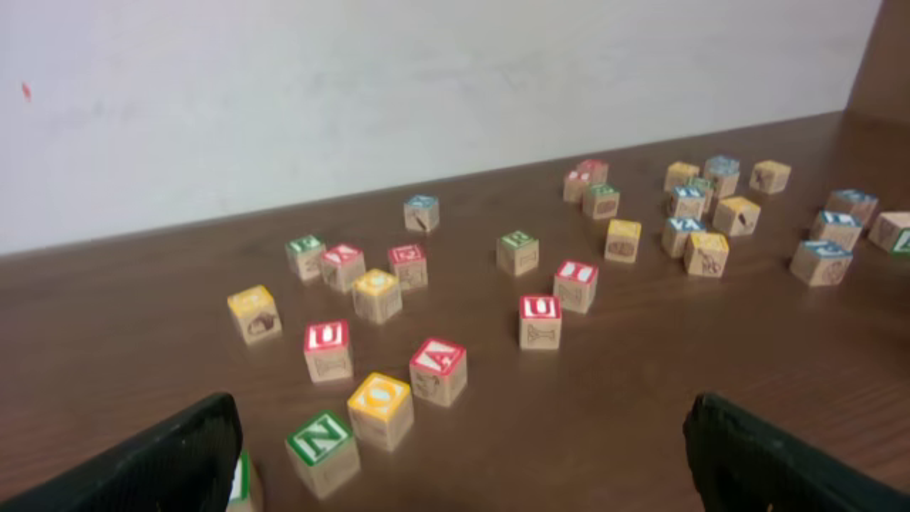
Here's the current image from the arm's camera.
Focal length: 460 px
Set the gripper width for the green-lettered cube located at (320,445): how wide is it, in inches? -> 1.4 in.
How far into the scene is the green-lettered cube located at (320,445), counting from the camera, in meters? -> 0.253 m.
